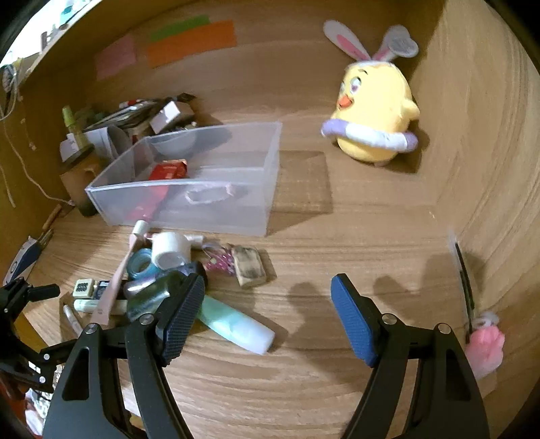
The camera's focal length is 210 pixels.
Query: The camera defines the axes x right, y up, z backward. What's the position of the yellow chick plush relative to it in cm?
Result: (15.2, 16.0, -22.8)
